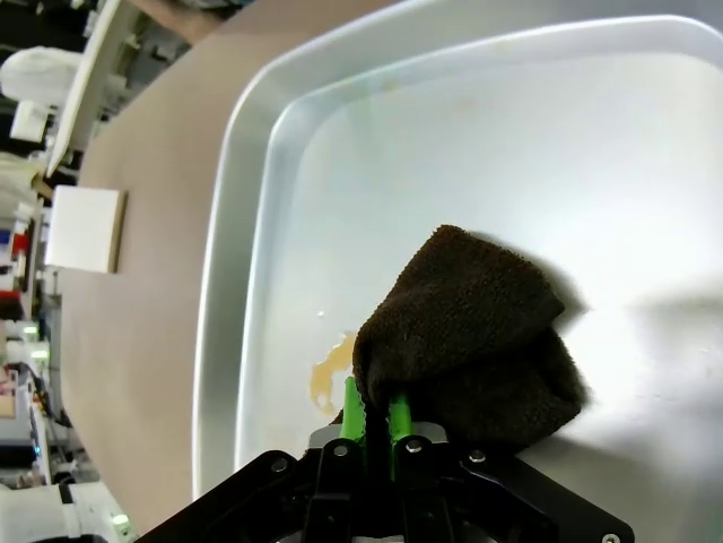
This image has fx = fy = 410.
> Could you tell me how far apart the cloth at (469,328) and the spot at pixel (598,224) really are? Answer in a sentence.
The distance from the cloth at (469,328) to the spot at pixel (598,224) is 6.0 centimeters.
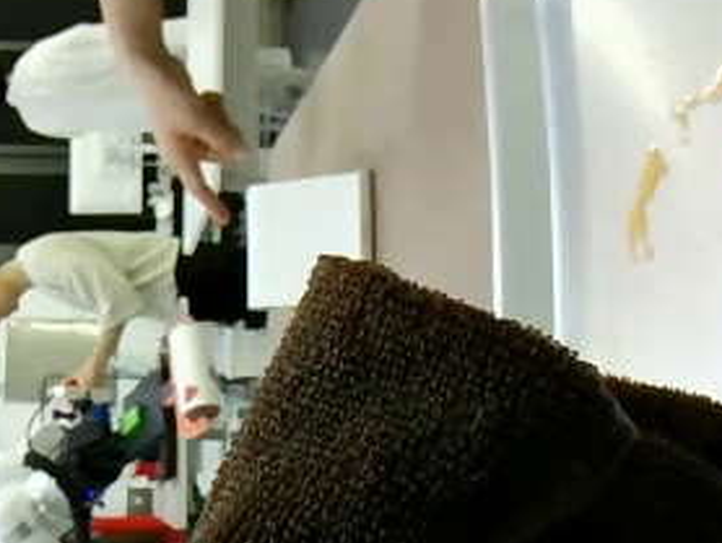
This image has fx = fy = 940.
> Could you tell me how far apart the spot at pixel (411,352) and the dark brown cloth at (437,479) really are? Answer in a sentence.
The distance from the spot at pixel (411,352) to the dark brown cloth at (437,479) is 1.5 centimeters.
